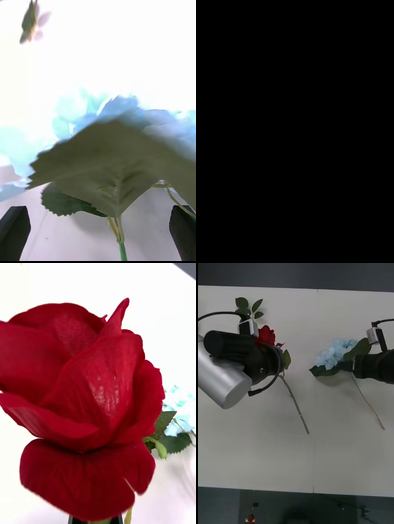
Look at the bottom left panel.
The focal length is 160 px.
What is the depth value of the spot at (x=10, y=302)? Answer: 21.3 centimeters.
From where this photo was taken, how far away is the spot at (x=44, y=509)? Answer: 20.6 centimeters.
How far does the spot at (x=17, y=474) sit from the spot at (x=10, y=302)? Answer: 22.4 centimeters.
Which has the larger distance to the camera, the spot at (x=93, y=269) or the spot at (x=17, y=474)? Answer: The spot at (x=93, y=269).
